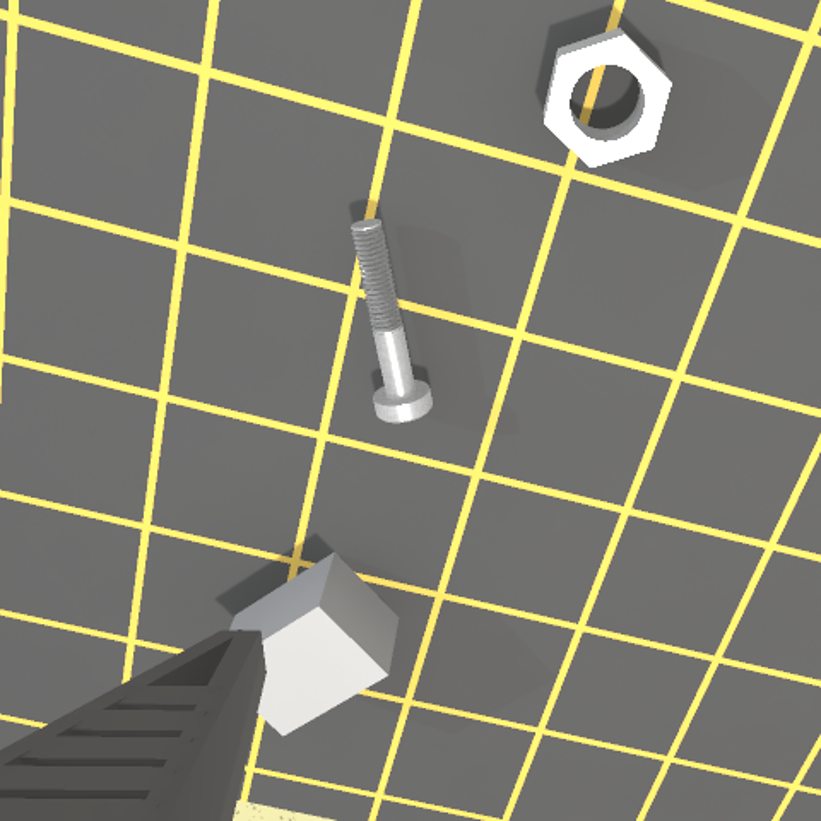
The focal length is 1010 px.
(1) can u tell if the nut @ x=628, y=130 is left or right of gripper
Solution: Right
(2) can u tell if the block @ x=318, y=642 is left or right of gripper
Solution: Left
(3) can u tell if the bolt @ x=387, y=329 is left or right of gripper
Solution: Left
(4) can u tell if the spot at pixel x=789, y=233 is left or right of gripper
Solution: Right
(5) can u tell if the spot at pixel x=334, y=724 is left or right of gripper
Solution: Left
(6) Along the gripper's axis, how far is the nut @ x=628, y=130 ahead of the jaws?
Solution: 161 mm
